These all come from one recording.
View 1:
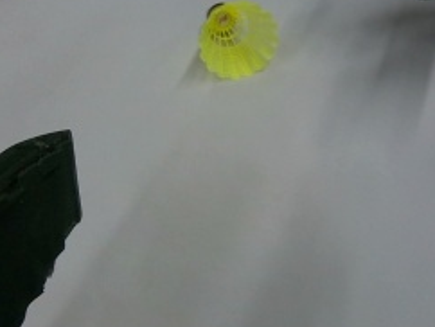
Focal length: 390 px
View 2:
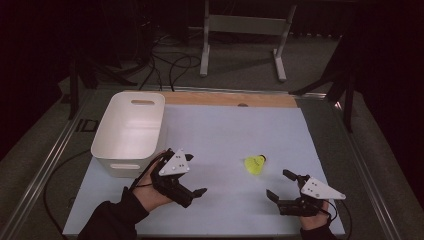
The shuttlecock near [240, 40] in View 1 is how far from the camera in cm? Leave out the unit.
32.0

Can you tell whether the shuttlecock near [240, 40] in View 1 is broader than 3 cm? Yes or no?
yes

